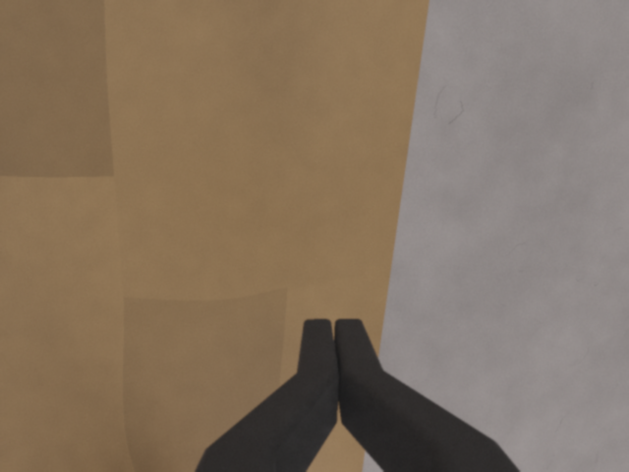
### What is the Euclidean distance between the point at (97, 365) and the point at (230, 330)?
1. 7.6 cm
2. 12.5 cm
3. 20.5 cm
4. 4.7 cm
4

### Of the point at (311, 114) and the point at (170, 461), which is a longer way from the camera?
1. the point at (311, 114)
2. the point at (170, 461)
2

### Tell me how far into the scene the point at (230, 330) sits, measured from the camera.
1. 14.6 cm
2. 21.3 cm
1

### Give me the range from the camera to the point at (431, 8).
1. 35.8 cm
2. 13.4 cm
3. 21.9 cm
2

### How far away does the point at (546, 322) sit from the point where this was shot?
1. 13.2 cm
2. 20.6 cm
2

